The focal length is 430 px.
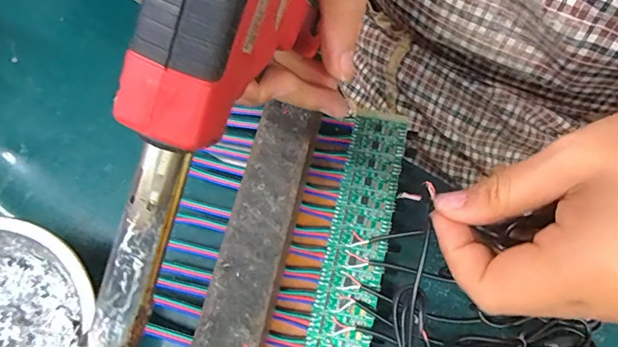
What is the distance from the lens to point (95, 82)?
31.5 centimetres

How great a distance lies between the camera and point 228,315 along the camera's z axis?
21.1cm

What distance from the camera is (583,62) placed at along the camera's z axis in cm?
21.7

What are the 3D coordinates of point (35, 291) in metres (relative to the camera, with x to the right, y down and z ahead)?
(-0.148, 0.065, 0.250)

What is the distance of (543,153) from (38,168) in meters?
0.289

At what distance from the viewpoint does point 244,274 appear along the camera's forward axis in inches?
8.61

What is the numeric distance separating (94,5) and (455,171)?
0.993 feet

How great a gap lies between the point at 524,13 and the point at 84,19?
0.302m

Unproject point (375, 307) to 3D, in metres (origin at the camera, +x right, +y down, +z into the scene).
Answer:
(0.036, 0.071, 0.225)

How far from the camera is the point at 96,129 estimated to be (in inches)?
11.78

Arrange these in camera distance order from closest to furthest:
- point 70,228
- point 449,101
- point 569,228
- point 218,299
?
point 569,228, point 218,299, point 70,228, point 449,101

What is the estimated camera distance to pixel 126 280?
149 millimetres

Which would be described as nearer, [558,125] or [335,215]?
[335,215]

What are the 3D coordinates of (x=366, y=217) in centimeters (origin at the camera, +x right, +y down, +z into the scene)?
(3.4, 2.5, 24.5)

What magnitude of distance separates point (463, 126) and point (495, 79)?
4.0cm

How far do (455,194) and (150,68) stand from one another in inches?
5.18

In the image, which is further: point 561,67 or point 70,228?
point 70,228

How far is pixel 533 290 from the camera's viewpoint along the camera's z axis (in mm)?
145

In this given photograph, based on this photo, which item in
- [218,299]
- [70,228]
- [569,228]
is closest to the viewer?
[569,228]

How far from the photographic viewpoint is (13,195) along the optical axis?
0.282 meters

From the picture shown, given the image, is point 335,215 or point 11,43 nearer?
point 335,215

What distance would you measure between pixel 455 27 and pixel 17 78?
11.58 inches

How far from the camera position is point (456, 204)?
185mm
